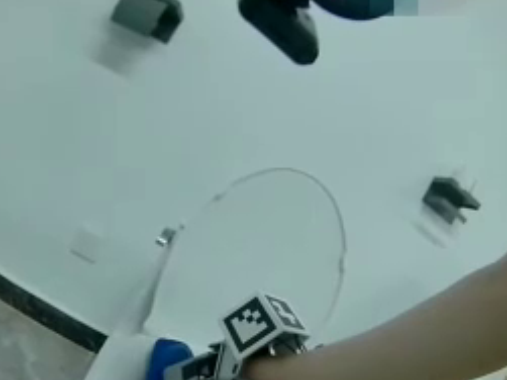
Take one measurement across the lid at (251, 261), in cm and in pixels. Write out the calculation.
Real size ≈ 35.4 cm
Edges: (176, 236), (339, 291)
Apparent size = √((339 − 176)² + (291 − 236)²) = 172 px
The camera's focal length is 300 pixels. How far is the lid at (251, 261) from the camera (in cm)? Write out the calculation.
Distance = focal length × real size ÷ apparent size = 300 × 35.4 ÷ 172 = 61.7 cm
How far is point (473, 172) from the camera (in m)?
0.855
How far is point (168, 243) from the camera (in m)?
0.595
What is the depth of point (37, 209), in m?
0.890
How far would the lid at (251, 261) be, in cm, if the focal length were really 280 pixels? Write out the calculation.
Distance = focal length × real size ÷ apparent size = 280 × 35.4 ÷ 172 = 57.6 cm
